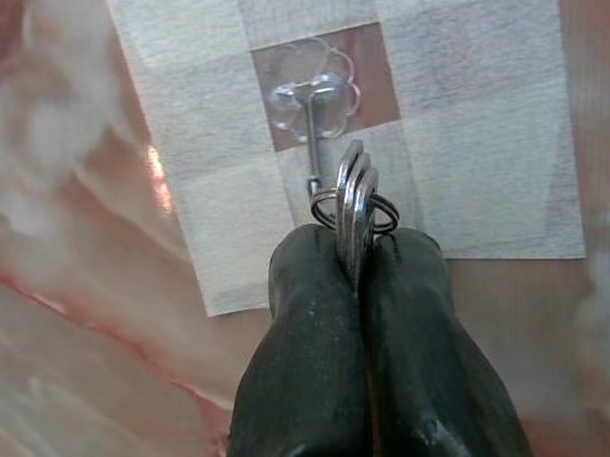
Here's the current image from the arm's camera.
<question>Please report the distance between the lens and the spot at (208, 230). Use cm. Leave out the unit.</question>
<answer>14.1</answer>
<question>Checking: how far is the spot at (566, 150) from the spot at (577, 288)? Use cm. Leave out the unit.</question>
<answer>3.4</answer>
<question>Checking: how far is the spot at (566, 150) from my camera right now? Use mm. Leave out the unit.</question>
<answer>106</answer>
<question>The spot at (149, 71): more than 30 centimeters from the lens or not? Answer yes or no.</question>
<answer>No.</answer>
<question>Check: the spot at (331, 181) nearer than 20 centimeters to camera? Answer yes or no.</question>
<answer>Yes.</answer>
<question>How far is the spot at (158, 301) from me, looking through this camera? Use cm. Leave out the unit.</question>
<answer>15.8</answer>
